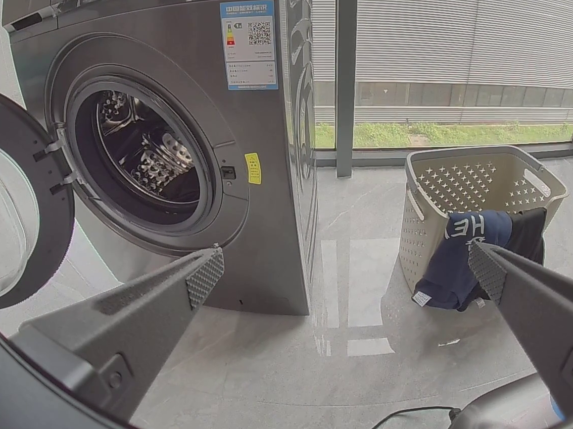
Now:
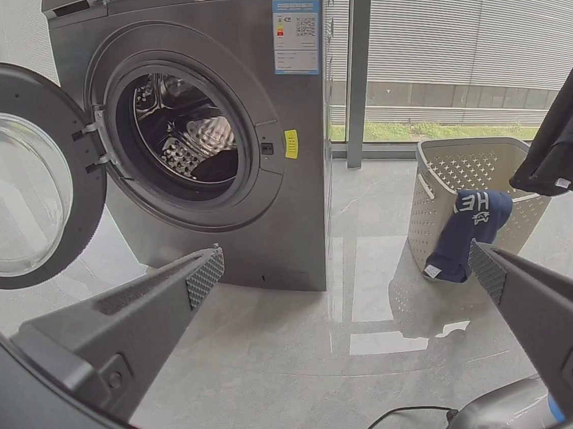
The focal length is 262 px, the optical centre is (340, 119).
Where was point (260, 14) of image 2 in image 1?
[208, 21]
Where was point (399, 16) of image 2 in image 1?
[395, 16]
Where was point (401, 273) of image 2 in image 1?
[392, 292]
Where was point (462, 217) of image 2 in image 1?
[454, 243]
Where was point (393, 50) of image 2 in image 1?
[390, 50]
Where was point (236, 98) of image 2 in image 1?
[191, 117]
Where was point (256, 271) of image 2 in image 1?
[234, 294]
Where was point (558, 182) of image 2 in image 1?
moved
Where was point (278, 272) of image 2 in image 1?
[256, 296]
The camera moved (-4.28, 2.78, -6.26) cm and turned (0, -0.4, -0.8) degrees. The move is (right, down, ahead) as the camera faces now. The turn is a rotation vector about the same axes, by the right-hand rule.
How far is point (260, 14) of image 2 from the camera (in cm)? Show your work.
In image 1: (208, 21)
Lens distortion: too large to triangulate
Depth by eye: about 34.8 cm
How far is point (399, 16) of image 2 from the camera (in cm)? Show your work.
In image 1: (395, 16)
Lens distortion: small
Without the rotation = (395, 16) rotated by (0, 0.4, 0.8) degrees = (398, 17)
Parallax in x = 398 - 399 = -1 px, too small to triangulate
Depth by eye: about 108.6 cm
